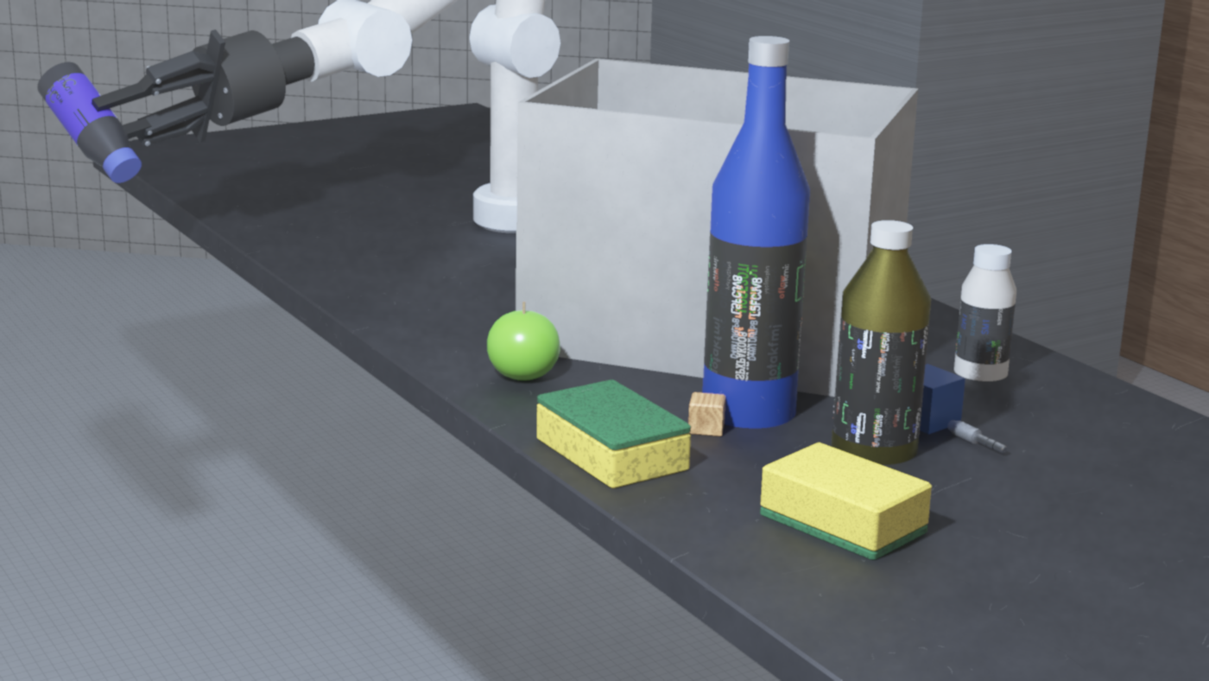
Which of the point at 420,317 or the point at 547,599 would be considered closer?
the point at 420,317

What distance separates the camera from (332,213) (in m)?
1.998

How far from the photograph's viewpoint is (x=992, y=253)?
5.086 feet

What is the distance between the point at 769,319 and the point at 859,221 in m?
0.117

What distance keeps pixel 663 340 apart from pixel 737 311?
14.4 cm

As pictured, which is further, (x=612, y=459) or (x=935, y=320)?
(x=935, y=320)

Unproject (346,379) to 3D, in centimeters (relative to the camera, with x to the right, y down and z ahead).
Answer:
(-47.6, 7.3, 342.7)

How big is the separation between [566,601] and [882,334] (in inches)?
53.26

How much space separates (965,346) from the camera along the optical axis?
1576 millimetres

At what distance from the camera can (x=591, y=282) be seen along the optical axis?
61.91 inches

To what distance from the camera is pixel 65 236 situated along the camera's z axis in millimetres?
4123

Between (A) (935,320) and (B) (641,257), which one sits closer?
(B) (641,257)

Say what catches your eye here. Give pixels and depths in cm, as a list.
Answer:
- plug (974,435): 144.5 cm

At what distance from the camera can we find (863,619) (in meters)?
1.177

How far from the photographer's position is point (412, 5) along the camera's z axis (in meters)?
1.807

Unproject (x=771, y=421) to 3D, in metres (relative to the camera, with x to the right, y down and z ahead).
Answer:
(0.132, 0.064, 1.468)

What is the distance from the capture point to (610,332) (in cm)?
158.2

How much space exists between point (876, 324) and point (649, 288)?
25.1 centimetres
